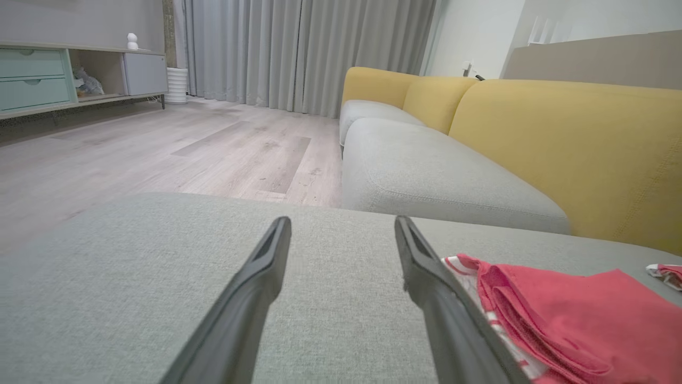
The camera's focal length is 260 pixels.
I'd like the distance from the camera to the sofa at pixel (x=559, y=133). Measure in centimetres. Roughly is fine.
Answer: 78 cm
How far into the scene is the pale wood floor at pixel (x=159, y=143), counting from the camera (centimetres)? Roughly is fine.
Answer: 158 cm
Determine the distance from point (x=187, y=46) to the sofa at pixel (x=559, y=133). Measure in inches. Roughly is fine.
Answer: 153 in
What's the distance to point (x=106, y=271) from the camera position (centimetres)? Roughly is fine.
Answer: 22 cm
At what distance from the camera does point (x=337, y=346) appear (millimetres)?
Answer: 185 mm
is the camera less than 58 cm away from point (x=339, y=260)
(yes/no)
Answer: yes
